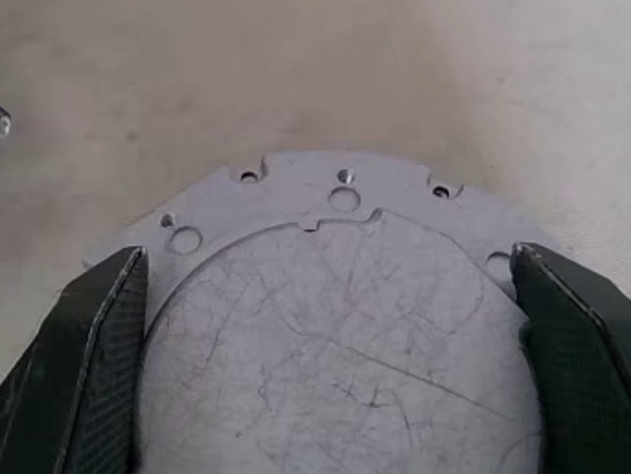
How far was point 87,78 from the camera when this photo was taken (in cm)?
16.8

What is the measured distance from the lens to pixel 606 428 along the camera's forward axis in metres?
0.080

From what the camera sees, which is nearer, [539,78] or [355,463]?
[355,463]

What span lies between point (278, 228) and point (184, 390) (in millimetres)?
27

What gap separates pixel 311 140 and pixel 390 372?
0.231 ft

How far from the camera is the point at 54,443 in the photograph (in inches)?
2.68

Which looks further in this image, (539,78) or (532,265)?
(539,78)

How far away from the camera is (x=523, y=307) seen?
0.103 meters

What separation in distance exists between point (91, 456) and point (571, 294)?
5.7cm

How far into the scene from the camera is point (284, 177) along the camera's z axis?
11.6 centimetres

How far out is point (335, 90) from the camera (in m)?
0.162

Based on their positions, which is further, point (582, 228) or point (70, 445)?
point (582, 228)

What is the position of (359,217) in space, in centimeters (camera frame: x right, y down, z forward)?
(0.6, -0.3, 11.0)

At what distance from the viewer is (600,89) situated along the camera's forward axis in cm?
15.8

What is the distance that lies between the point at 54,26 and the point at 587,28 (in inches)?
5.13

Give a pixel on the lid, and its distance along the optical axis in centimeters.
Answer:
[332, 368], 9.7 centimeters

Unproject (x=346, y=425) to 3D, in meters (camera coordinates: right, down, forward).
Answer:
(0.004, 0.023, 0.094)

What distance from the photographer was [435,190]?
11.6 cm
